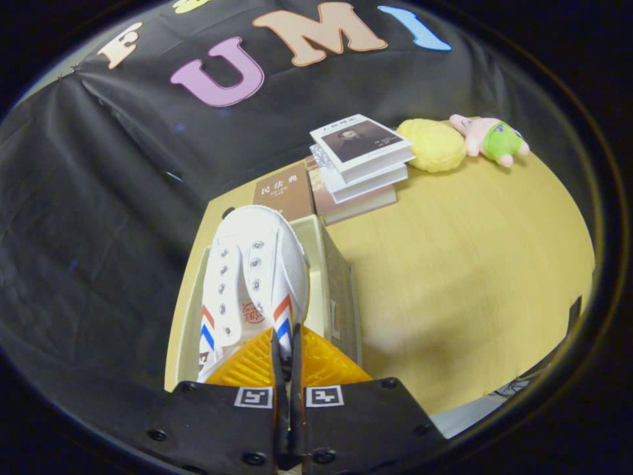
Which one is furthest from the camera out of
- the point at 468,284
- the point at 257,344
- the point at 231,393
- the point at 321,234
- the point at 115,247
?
the point at 115,247

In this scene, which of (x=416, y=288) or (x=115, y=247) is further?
(x=115, y=247)

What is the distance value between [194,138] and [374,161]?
2.317 feet

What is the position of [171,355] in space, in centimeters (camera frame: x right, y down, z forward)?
(-38.7, 37.2, 40.7)

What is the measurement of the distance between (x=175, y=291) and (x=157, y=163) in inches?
24.41

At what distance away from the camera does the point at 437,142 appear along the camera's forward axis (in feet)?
1.208

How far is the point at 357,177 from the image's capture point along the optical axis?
399mm

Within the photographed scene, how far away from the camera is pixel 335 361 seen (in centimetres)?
9.4

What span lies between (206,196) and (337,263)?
0.845 metres

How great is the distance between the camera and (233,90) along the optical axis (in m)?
0.547

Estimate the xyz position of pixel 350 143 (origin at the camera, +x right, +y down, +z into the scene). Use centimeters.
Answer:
(8.1, -23.9, 43.8)

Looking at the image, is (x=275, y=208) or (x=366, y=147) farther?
(x=275, y=208)

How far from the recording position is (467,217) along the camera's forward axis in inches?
13.66

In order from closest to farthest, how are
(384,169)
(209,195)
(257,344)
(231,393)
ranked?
(231,393) < (257,344) < (384,169) < (209,195)

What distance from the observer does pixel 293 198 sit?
507 millimetres

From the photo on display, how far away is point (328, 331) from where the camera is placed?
0.562 feet

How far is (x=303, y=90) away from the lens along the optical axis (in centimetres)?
57.8

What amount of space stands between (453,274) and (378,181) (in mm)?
243

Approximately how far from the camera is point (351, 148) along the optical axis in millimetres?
419

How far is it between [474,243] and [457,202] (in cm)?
10.9

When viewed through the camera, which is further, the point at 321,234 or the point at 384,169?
the point at 384,169

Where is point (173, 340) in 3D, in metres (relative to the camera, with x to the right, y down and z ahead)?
(-0.390, 0.332, 0.438)

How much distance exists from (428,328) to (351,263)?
0.640ft
